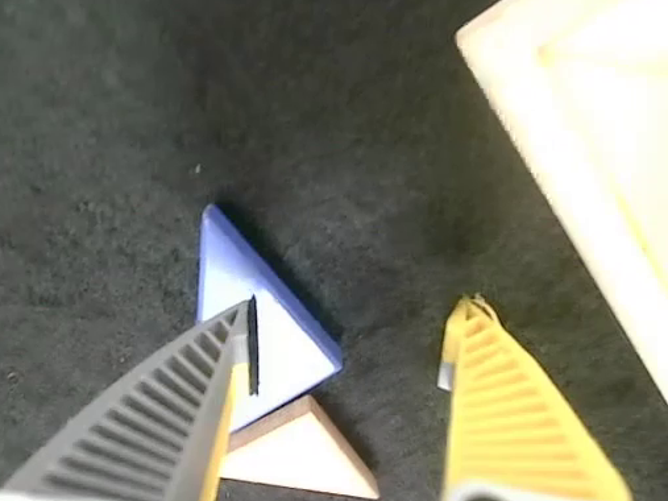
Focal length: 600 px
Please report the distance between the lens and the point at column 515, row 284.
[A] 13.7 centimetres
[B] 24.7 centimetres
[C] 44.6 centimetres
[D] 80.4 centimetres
[A]

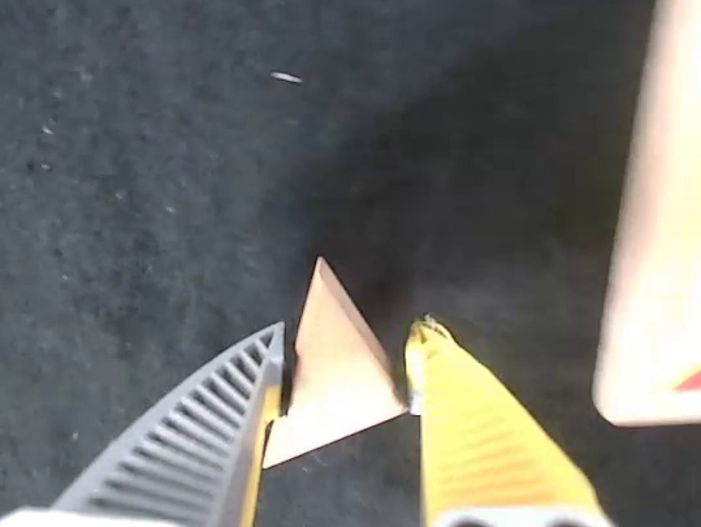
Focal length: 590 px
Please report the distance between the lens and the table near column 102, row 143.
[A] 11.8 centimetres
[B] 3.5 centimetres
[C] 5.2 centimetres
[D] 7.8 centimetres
[A]

